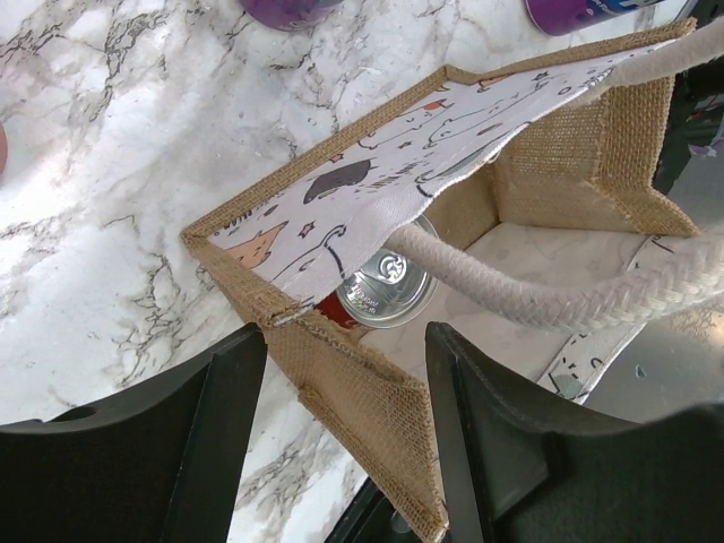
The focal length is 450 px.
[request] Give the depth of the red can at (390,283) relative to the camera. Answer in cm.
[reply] 18.8
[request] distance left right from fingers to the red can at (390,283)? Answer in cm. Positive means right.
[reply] 1.8
